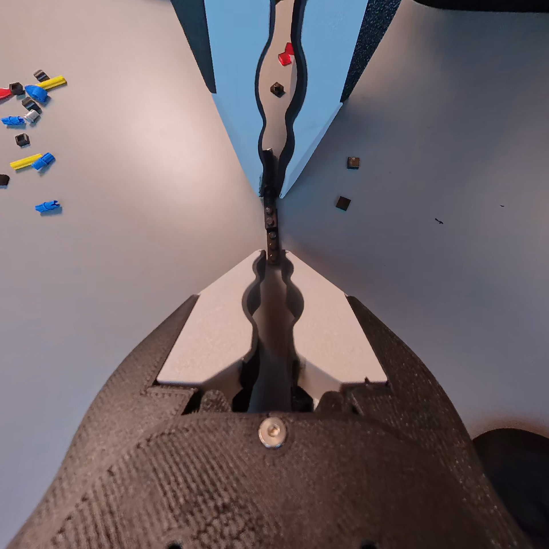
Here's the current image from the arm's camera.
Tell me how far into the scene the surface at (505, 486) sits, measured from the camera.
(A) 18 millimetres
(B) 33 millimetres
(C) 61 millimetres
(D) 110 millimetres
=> (D) 110 millimetres
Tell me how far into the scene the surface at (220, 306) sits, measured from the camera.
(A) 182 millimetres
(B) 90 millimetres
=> (B) 90 millimetres
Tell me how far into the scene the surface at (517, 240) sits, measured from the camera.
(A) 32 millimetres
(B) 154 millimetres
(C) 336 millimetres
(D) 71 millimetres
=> (B) 154 millimetres
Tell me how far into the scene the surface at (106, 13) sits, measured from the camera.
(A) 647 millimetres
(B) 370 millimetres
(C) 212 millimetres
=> (C) 212 millimetres
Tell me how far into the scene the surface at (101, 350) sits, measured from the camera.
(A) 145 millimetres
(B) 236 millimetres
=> (A) 145 millimetres
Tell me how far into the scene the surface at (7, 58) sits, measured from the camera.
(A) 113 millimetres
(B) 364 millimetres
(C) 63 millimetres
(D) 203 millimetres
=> (D) 203 millimetres
